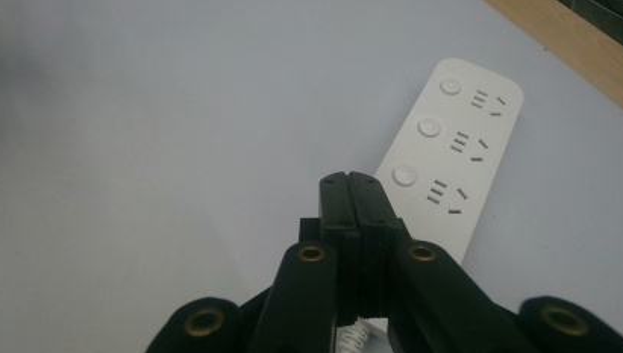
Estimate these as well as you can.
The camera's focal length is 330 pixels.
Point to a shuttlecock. I don't see the shuttlecock anywhere in the frame.
